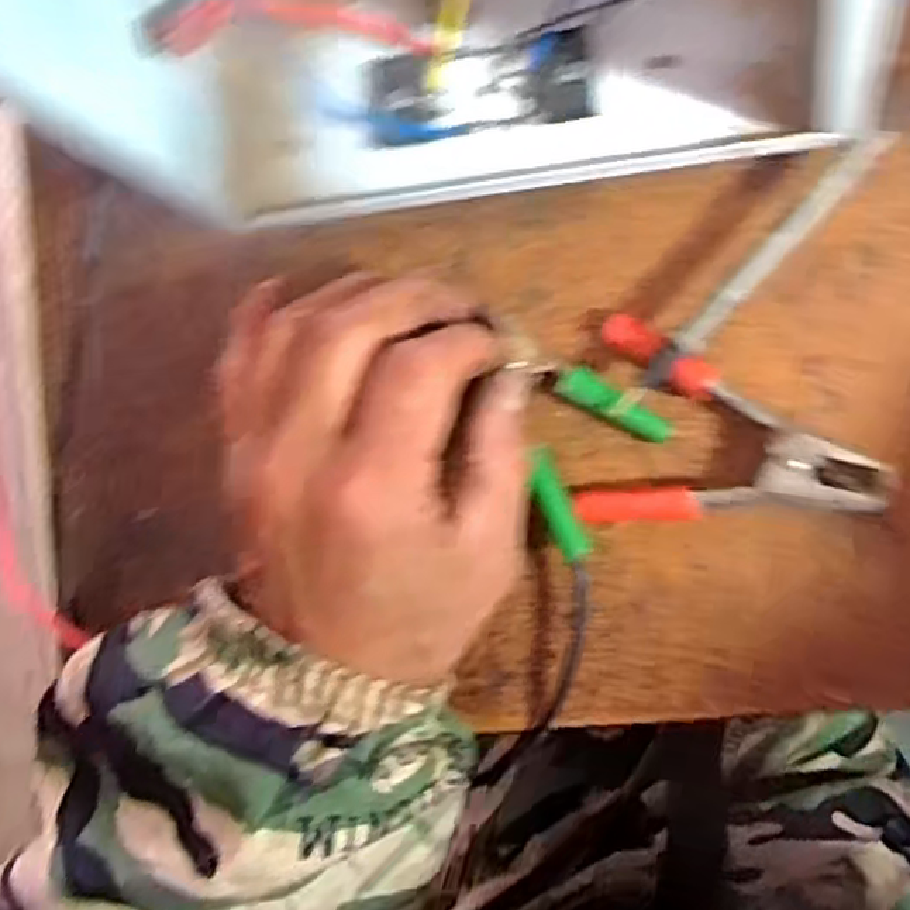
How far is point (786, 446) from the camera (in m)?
0.33
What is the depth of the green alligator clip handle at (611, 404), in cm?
34.4
